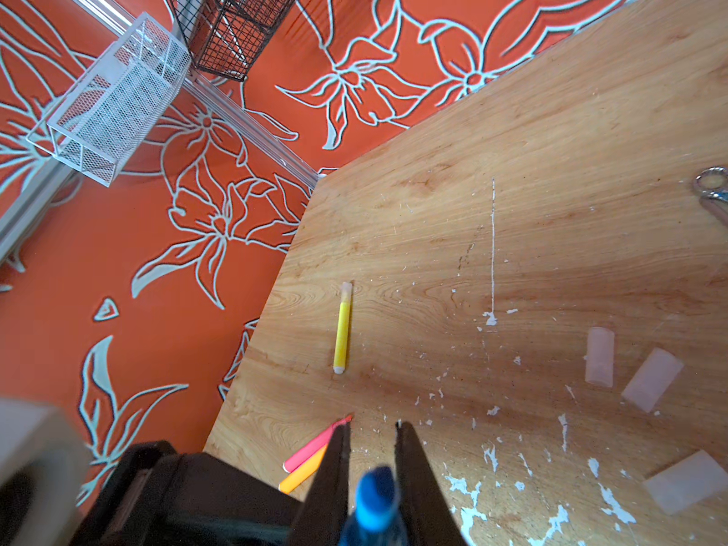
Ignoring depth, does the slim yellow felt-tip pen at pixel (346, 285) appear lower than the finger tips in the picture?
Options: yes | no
no
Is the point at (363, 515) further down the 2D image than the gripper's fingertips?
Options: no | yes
yes
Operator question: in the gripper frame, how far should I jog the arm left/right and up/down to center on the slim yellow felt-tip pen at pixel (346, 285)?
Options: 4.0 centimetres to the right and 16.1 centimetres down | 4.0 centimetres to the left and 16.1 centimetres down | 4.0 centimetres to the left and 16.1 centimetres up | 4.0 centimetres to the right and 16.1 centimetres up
4.0 centimetres to the left and 16.1 centimetres down
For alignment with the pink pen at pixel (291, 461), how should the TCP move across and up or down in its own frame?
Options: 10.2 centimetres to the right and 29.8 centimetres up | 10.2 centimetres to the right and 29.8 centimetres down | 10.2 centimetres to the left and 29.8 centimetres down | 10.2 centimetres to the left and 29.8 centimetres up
10.2 centimetres to the left and 29.8 centimetres down
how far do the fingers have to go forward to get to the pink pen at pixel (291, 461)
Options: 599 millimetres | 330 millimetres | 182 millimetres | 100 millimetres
182 millimetres
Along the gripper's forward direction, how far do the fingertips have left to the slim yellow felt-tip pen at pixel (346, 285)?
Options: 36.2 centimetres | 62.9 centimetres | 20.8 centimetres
36.2 centimetres
